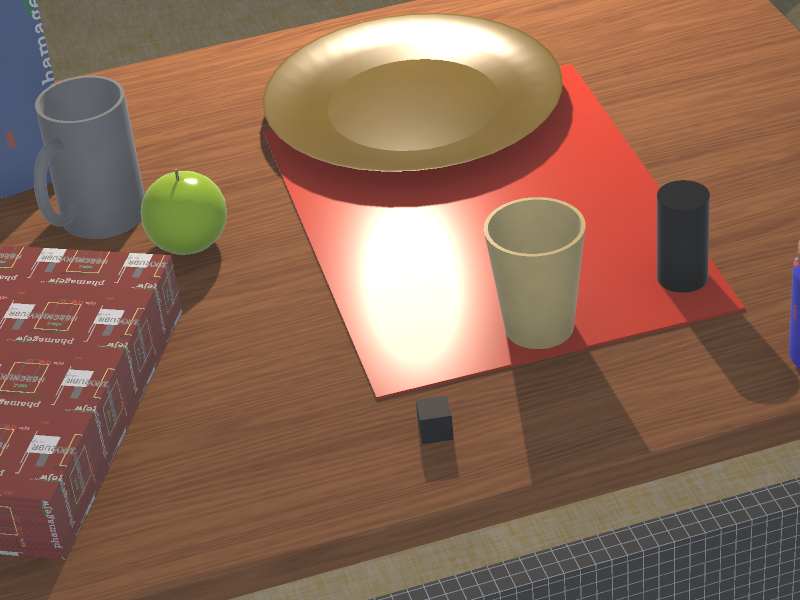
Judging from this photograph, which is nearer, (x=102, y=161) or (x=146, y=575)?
(x=146, y=575)

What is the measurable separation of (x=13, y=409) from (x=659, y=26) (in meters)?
0.758

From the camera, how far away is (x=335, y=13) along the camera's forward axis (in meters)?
3.103

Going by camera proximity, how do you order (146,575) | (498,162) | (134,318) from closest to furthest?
(146,575)
(134,318)
(498,162)

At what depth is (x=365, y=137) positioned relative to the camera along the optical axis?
5.492 feet

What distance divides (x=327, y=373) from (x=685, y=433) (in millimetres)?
269

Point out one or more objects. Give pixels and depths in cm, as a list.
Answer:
- cup (536,278): 138.1 cm
- mug (88,158): 154.9 cm

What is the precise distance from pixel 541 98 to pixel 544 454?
17.25 inches

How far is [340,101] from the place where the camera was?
1.724 meters

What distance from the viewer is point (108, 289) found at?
1.444 m

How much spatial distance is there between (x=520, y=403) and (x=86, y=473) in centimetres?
31.1

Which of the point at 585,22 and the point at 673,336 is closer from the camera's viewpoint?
the point at 673,336

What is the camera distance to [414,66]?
1.762 m

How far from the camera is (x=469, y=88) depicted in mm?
1724

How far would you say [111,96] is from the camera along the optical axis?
1.586 meters

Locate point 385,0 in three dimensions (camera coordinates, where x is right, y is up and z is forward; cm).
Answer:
(-2.3, 48.3, 312.3)

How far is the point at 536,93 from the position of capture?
5.540ft

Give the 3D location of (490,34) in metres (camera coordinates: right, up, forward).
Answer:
(0.083, 0.243, 1.773)
